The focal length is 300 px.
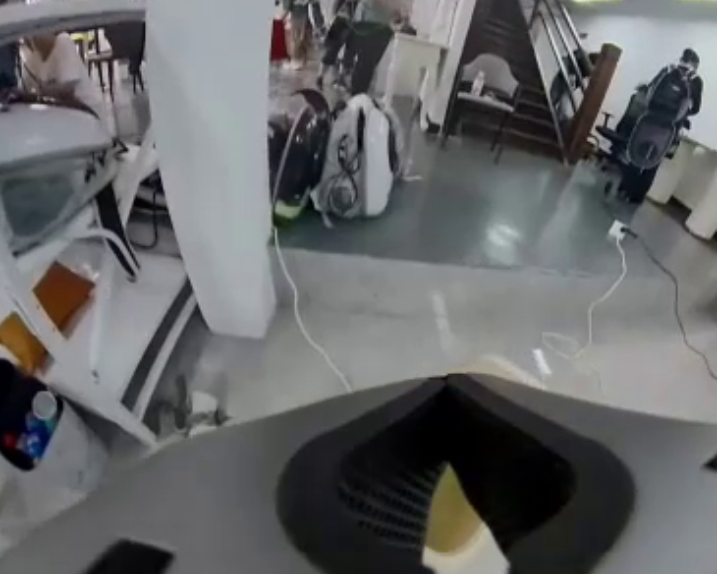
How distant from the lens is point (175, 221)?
0.76m

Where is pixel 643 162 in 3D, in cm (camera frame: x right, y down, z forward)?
(195.7, -81.3, 133.1)

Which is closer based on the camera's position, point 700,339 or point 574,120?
point 700,339

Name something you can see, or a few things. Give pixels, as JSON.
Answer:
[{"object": "bin", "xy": [59, 455]}]

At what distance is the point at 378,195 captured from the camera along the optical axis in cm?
108.4

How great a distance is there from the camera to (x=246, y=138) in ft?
2.31

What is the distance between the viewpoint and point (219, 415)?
0.87m

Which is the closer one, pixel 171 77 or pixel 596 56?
pixel 171 77

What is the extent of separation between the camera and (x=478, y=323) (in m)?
1.17

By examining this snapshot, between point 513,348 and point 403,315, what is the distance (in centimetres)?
46.5

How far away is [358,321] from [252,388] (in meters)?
0.44

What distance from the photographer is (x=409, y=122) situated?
7.469ft

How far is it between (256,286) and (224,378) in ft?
1.02

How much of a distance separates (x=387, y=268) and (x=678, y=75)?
2.48 metres

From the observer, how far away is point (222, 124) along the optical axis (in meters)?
0.62

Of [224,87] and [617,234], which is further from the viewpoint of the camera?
[617,234]

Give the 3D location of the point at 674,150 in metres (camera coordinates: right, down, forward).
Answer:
(2.796, -1.134, 1.507)

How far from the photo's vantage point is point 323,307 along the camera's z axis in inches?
46.28
